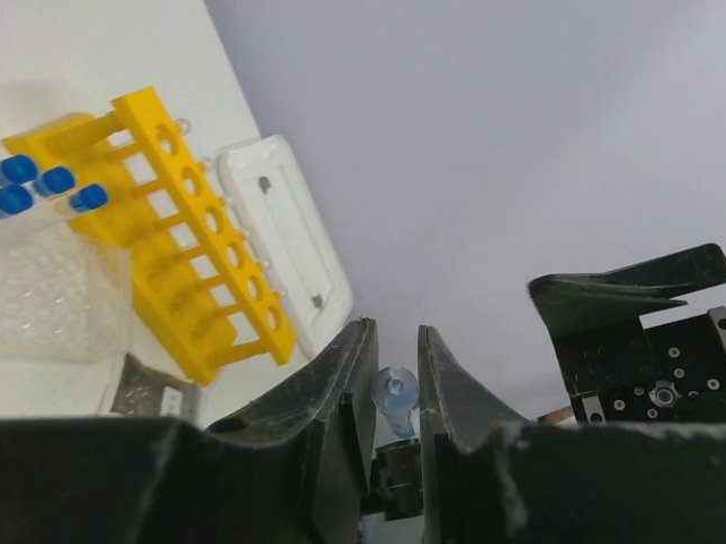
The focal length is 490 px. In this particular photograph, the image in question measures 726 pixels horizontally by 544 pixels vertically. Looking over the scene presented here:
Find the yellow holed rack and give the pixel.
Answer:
(197, 261)

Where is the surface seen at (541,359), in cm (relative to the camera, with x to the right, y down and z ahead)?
(32.7, 16.1, 86.9)

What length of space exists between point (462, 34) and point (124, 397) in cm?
61.5

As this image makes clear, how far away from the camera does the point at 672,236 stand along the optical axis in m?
0.75

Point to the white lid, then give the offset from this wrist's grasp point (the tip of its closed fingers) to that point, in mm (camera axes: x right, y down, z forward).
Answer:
(281, 227), offset (-121, -80, 548)

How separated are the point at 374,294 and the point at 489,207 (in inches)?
9.64

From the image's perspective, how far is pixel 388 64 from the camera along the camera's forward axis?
2.346 feet

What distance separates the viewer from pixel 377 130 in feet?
2.47

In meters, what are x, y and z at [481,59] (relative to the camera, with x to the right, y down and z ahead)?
(0.171, -0.306, 0.694)

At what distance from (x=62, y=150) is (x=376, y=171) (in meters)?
0.48

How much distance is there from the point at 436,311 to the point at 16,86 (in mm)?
642

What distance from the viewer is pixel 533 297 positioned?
218 millimetres

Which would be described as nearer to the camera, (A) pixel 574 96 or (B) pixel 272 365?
(B) pixel 272 365

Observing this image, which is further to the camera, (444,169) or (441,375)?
(444,169)

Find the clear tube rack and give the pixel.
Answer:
(16, 295)

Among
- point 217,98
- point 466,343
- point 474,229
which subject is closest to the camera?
point 217,98

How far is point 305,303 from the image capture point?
0.70 metres

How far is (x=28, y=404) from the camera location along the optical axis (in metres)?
0.31

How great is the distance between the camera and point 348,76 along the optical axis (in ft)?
2.39

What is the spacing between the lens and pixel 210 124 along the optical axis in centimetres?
60.3
